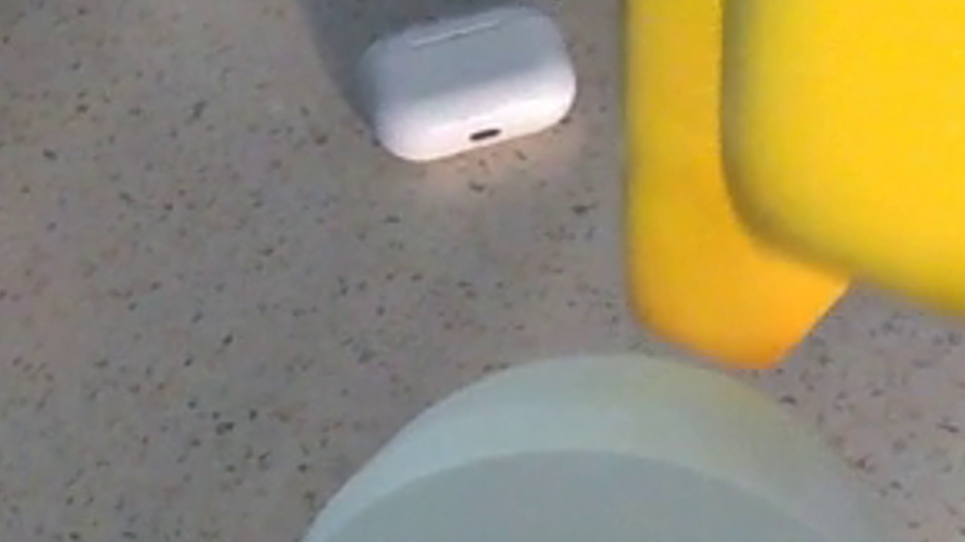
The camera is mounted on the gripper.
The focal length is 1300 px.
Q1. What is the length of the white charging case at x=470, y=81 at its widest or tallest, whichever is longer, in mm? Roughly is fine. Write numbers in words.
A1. Fifty-nine millimetres

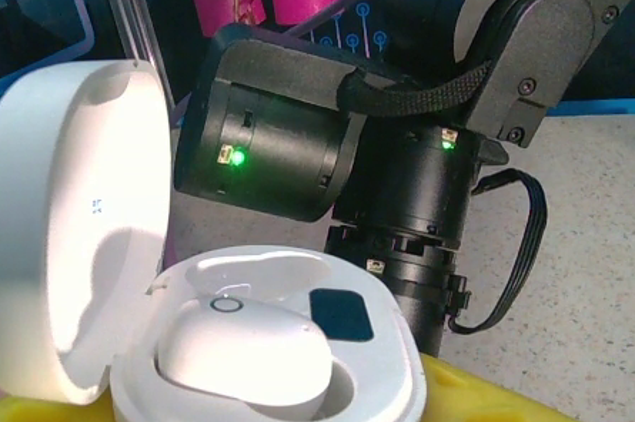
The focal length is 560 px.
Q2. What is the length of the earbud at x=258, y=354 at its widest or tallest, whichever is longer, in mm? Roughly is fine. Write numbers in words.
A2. Twenty millimetres

